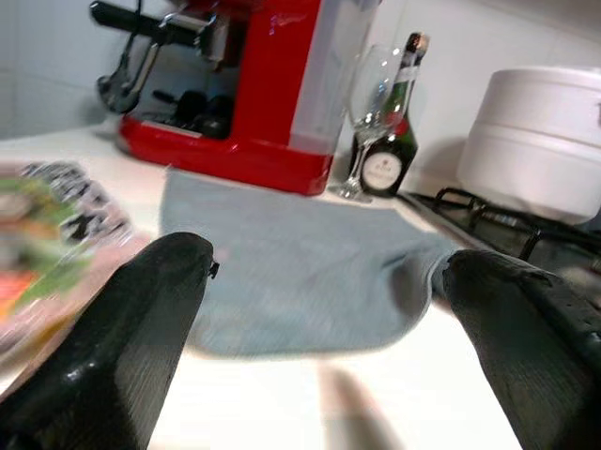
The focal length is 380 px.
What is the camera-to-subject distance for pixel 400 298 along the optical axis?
217mm

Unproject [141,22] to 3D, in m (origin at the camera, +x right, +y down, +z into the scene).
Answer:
(-0.184, -0.231, 0.442)

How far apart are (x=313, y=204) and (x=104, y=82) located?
0.272m

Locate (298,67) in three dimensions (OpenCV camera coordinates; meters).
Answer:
(0.000, -0.163, 0.404)

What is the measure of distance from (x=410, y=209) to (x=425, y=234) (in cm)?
15.4

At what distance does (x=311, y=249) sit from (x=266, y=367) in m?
0.131

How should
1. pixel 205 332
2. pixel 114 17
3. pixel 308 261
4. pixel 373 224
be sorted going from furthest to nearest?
pixel 114 17, pixel 373 224, pixel 308 261, pixel 205 332

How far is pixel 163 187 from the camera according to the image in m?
0.340

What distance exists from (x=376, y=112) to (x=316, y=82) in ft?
0.471

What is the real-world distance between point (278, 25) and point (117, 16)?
19.5 cm

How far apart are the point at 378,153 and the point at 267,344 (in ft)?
1.443

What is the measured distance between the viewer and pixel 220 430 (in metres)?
0.110

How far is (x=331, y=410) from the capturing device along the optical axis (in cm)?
12.7

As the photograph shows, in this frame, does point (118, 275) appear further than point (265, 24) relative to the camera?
No

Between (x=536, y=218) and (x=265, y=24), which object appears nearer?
(x=265, y=24)

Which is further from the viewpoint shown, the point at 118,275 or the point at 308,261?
the point at 308,261

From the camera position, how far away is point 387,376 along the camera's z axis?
0.152 m

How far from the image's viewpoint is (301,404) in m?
0.127

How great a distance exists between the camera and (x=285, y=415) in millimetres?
121

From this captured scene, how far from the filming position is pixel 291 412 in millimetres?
123

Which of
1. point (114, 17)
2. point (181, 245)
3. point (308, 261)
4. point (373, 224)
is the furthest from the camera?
point (114, 17)

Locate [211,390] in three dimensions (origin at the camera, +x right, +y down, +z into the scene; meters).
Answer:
(-0.028, 0.055, 0.122)

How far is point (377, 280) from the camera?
232mm
